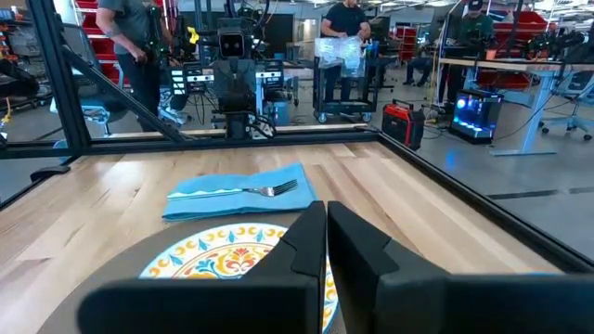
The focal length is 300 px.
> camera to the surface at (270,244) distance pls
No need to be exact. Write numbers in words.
Thirty-seven centimetres.
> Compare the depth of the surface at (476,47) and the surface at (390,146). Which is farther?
The surface at (476,47).
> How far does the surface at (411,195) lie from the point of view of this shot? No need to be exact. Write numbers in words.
Fifty-one centimetres.
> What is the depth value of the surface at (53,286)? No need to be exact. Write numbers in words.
Thirty-two centimetres.
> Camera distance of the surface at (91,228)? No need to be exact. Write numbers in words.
Forty-two centimetres.
